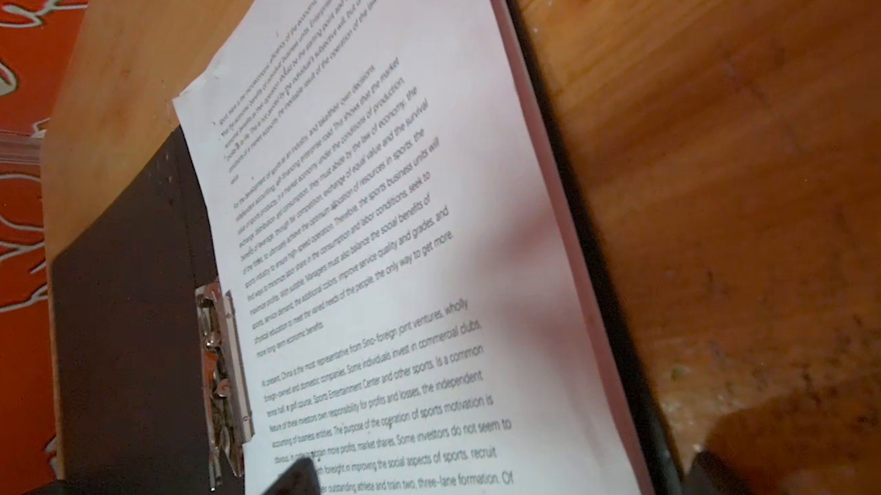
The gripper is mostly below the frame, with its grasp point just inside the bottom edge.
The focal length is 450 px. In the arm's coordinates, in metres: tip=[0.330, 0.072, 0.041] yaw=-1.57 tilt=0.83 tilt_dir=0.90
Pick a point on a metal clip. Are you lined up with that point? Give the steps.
Metal clip: at (230, 428)
Spot straight below the gripper: (564, 434)
Error right in the image ≈ -0.199 m
Error up in the image ≈ -0.049 m
Image right, in the arm's axes = (cos(yaw), sin(yaw)) = (cos(-1.57), sin(-1.57)) = (0.001, -1.000)
Image up, in the arm's axes = (-sin(yaw), cos(yaw)) = (1.000, 0.001)
Move = error right × image right + error up × image up = -0.199 × (0.001, -1.000) + (-0.049) × (1.000, 0.001) = (-0.049, 0.199) m
Goal = tip + move = (0.330, 0.072) + (-0.049, 0.199) = (0.281, 0.271) m
Distance to move = √((-0.049)² + 0.199²) = 0.205 m
Lined up (within 0.02 m)? 0.205 ≥ 0.02, so no
